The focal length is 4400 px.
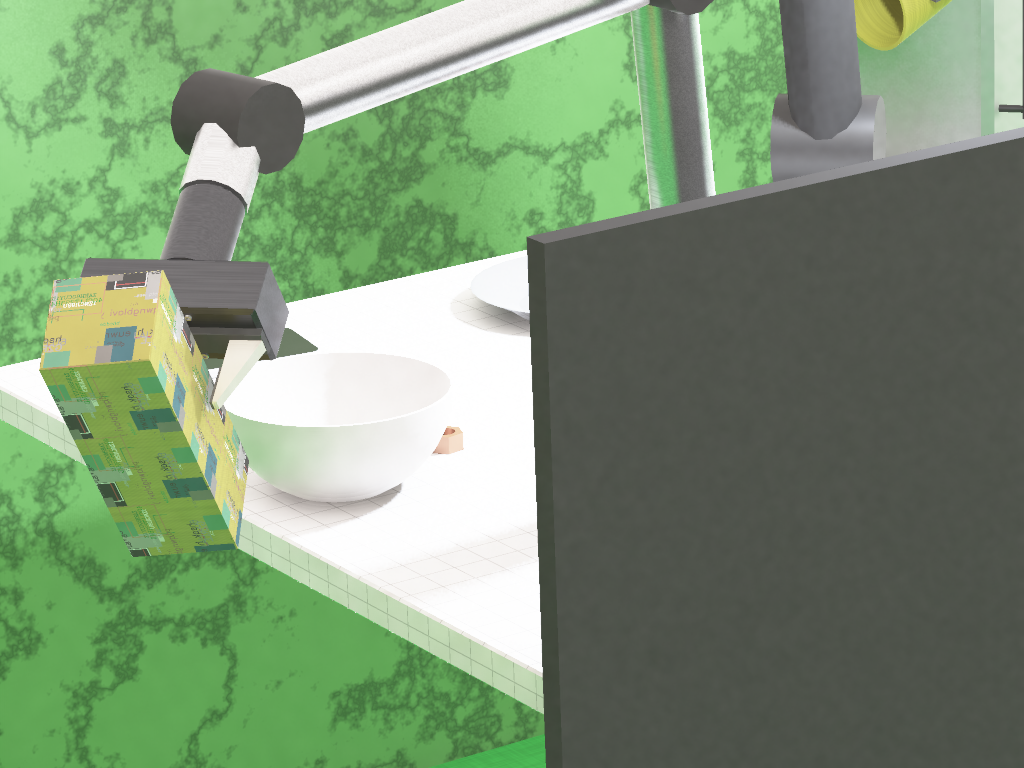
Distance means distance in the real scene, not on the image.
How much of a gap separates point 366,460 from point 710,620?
36.5cm

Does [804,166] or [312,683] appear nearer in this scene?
[804,166]

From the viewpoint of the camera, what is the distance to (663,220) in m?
2.81

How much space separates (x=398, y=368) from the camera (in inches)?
130.00

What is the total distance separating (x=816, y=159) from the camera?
357.0cm

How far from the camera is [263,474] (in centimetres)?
320.5

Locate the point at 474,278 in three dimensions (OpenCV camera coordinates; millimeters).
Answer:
(-31, -88, 3668)

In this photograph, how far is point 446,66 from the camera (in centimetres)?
298.8

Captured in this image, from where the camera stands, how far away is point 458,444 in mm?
3315

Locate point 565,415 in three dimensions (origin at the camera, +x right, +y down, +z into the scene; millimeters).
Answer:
(34, 20, 2799)

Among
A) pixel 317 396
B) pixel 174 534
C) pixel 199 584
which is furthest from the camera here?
pixel 199 584

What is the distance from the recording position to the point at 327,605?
13.715 ft

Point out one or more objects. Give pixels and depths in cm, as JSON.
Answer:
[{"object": "box", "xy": [144, 413], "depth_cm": 274.2}]

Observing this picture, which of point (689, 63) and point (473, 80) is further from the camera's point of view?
point (473, 80)

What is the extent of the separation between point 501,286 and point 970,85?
162.1cm

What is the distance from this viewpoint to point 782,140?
3573 mm

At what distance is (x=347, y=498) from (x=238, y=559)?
0.92 meters

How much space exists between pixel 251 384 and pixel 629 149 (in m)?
1.03
